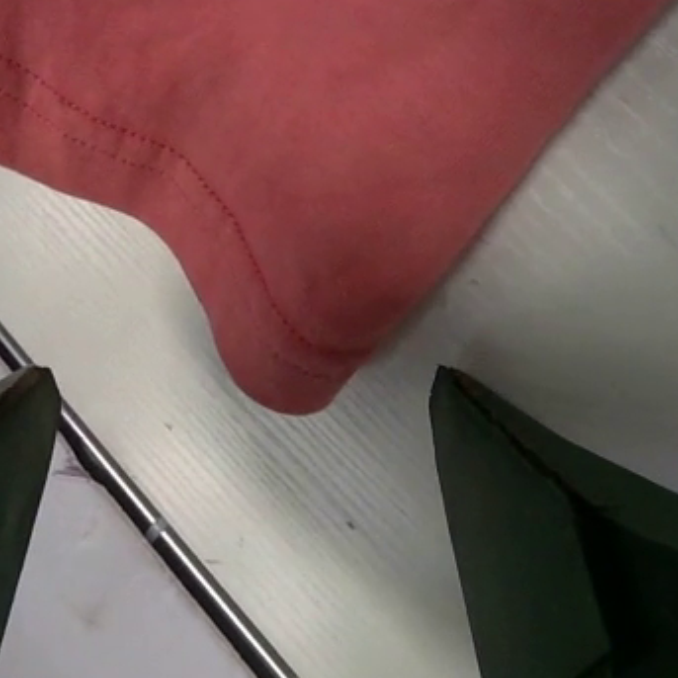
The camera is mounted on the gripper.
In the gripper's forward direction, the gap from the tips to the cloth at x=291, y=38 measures 1.5 in.
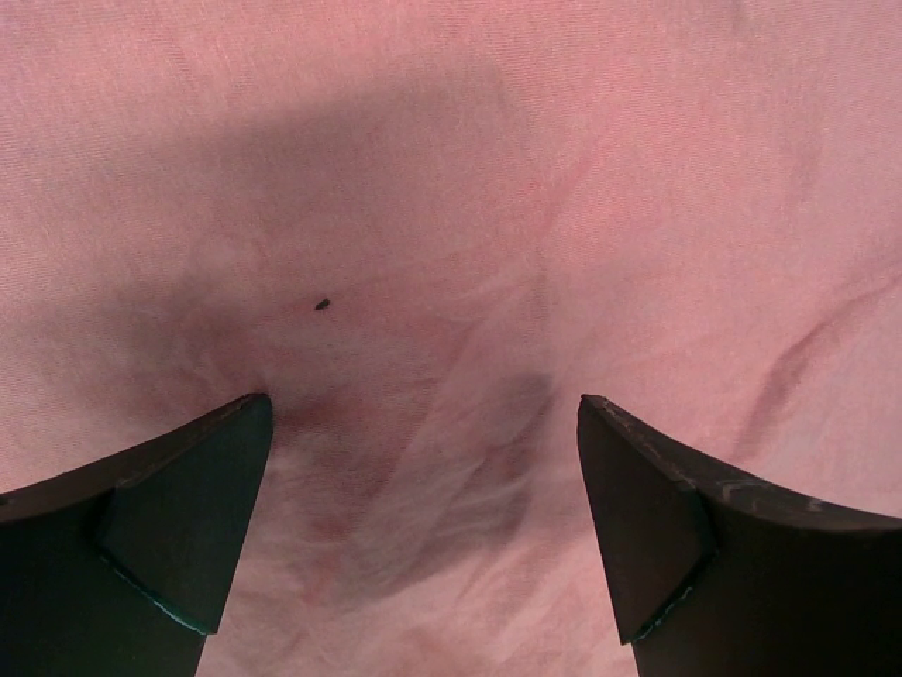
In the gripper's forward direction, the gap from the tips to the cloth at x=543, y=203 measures 1.6 in.
